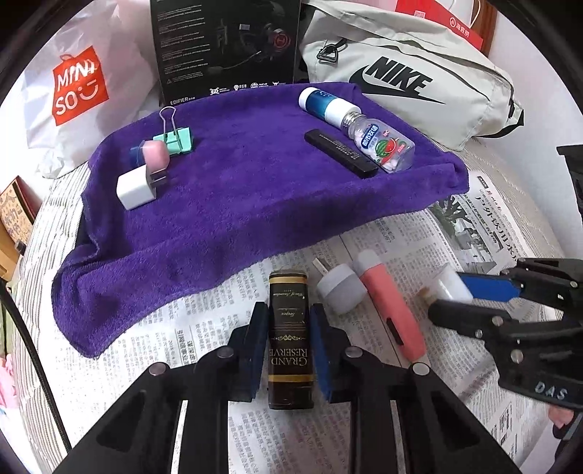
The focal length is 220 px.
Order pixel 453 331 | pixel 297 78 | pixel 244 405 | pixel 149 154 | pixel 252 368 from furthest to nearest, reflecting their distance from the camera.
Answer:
1. pixel 297 78
2. pixel 149 154
3. pixel 453 331
4. pixel 244 405
5. pixel 252 368

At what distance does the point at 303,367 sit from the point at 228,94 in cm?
28.4

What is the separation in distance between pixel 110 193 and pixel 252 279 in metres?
0.156

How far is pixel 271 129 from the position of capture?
8.74 inches

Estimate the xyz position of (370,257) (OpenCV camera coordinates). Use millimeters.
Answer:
(52, 3, 136)

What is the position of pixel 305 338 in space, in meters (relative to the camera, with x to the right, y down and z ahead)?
(0.009, 0.044, 0.110)

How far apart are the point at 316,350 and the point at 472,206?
0.241 metres

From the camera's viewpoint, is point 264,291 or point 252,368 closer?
point 252,368

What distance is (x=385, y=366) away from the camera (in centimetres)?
7.2

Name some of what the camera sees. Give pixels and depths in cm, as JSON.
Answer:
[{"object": "grey-white plug", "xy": [340, 291], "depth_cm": 11.3}, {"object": "white charger", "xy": [135, 187], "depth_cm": 14.1}, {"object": "newspaper", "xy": [204, 339], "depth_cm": 11.7}, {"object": "pink stick", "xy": [390, 302], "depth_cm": 12.0}, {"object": "Nike bag", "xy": [419, 84], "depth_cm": 20.7}, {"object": "purple towel", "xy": [255, 189], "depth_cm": 17.0}]

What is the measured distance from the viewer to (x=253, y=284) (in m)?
0.136

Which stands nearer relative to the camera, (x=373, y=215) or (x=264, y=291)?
(x=264, y=291)

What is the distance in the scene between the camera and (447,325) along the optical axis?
0.106m

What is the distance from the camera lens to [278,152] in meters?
0.198

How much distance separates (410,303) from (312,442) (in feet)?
0.351

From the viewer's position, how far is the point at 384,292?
12.4 centimetres

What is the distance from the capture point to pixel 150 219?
0.501 feet

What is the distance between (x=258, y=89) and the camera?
0.733 feet
